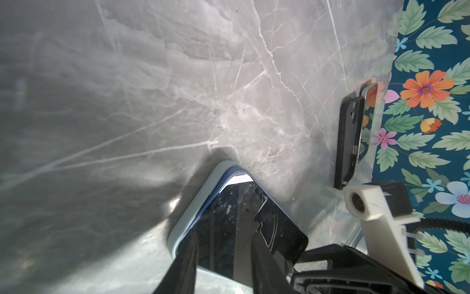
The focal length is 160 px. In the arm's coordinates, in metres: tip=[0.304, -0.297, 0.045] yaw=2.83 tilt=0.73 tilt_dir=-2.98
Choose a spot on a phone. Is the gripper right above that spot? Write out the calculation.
Phone: at (239, 211)
Spot straight below the gripper: (208, 229)
Error right in the image ≈ 0.025 m
Error up in the image ≈ 0.004 m
Image right, in the arm's axes = (cos(yaw), sin(yaw)) = (cos(2.83), sin(2.83)) = (-0.952, 0.307)
Image up, in the arm's axes = (-sin(yaw), cos(yaw)) = (-0.307, -0.952)
Move = error right × image right + error up × image up = 0.025 × (-0.952, 0.307) + 0.004 × (-0.307, -0.952) = (-0.025, 0.004) m
Target = tip + move = (0.304, -0.297) + (-0.025, 0.004) = (0.279, -0.293) m
Distance to move = √((-0.025)² + 0.004²) = 0.025 m
Lined up (within 0.02 m)? 0.025 ≥ 0.02, so no
